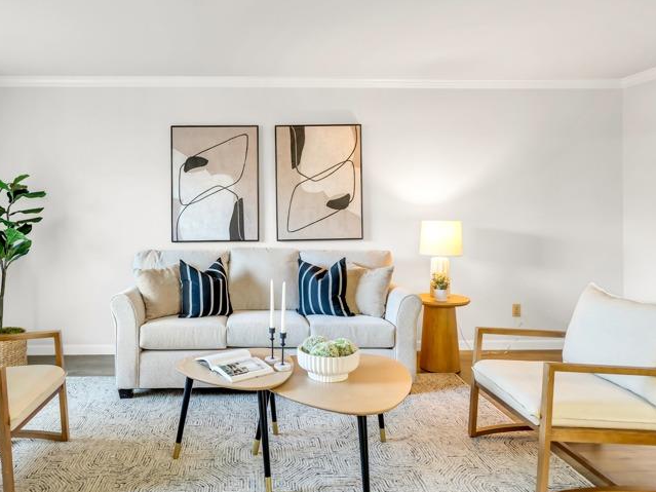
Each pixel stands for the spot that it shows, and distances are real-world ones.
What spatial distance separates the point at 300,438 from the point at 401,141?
2.86 m

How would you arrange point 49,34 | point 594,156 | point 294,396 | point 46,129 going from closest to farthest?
point 294,396, point 49,34, point 46,129, point 594,156

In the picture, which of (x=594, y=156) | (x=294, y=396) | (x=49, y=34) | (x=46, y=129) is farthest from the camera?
(x=594, y=156)

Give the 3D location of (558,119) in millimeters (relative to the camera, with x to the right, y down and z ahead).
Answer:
(2105, -1171, 4729)

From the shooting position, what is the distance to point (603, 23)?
3303mm

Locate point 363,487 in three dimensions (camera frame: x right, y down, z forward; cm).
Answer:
(14, 98, 199)

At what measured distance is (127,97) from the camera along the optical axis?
4132 mm

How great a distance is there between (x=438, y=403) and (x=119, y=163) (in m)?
3.28

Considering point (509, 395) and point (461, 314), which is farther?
point (461, 314)

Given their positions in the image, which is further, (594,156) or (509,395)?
(594,156)

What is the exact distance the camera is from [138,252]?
13.3ft

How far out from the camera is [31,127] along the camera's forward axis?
401 centimetres

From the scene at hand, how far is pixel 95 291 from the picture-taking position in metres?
4.15

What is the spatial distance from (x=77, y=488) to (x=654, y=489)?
264cm

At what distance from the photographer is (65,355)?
162 inches

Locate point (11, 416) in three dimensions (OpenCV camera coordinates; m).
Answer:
(-1.38, 0.74, 1.94)

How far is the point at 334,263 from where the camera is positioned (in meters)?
3.95

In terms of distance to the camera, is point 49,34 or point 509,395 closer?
point 509,395

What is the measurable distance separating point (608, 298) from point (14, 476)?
310 centimetres

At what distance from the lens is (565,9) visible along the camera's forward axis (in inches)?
120

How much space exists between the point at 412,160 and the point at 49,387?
11.4 ft

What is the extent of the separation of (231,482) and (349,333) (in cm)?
144

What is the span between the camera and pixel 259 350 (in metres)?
2.81
